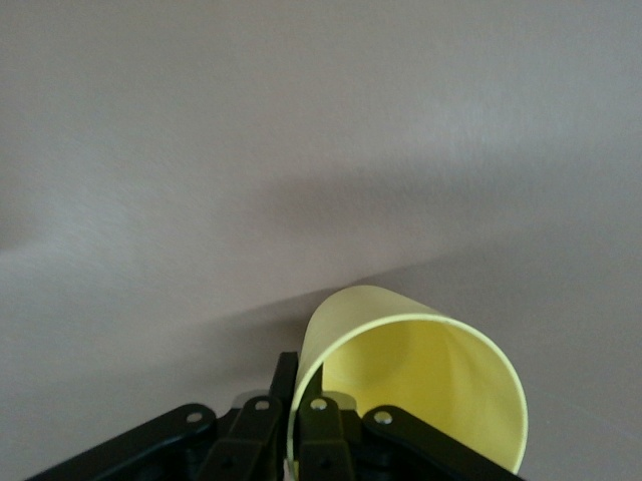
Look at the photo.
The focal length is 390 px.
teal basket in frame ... No
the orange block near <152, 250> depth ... Not in view
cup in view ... Yes
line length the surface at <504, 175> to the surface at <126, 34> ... 20.2 centimeters
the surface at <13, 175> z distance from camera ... 18.0 centimeters
